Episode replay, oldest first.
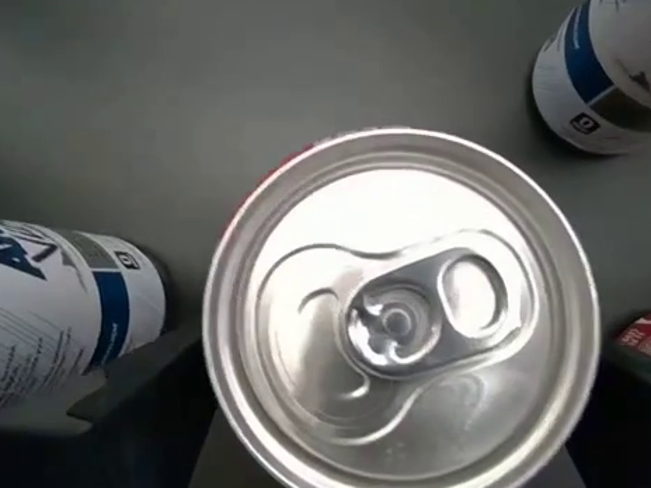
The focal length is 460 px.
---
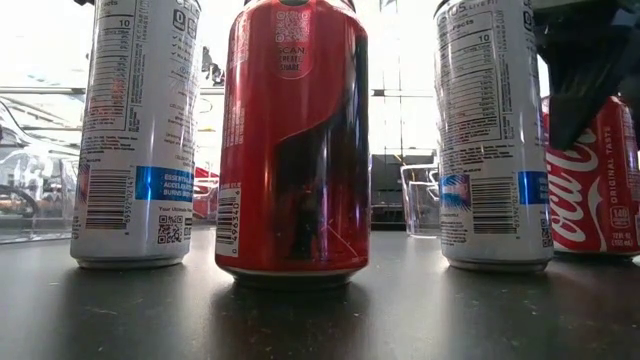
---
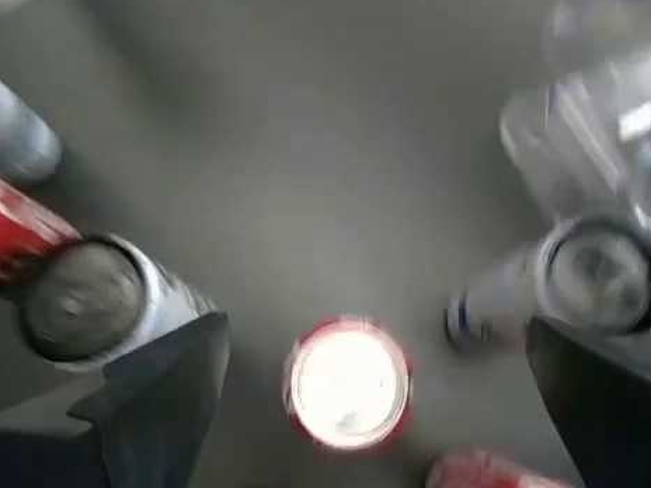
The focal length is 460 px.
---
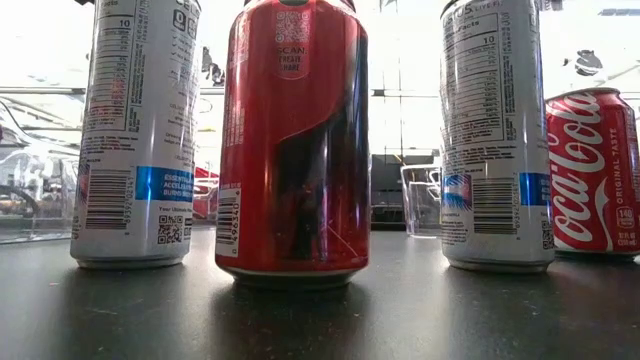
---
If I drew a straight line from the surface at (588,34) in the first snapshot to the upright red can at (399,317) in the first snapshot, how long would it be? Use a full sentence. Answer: A straight line from the surface at (588,34) in the first snapshot to the upright red can at (399,317) in the first snapshot would be 12.2 cm long.
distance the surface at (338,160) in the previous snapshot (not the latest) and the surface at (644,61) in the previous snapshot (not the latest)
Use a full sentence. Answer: The real-world distance between the surface at (338,160) in the previous snapshot (not the latest) and the surface at (644,61) in the previous snapshot (not the latest) is approximately 31.5 cm.
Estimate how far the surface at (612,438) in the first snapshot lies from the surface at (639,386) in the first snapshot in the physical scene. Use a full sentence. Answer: The 3D distance between the surface at (639,386) in the first snapshot and the surface at (612,438) in the first snapshot comes to 1.3 cm.
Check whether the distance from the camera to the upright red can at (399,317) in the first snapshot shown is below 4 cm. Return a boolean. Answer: false
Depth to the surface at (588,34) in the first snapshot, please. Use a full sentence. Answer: Relative to the camera, the surface at (588,34) in the first snapshot sits at a depth of 13.7 cm.
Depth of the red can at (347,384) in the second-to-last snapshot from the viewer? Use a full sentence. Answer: The red can at (347,384) in the second-to-last snapshot lies at roughly 21.5 cm from the camera.
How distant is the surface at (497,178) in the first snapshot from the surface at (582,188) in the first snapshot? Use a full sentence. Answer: The surface at (497,178) in the first snapshot lies at a distance from the surface at (582,188) in the first snapshot of about 13.5 cm.
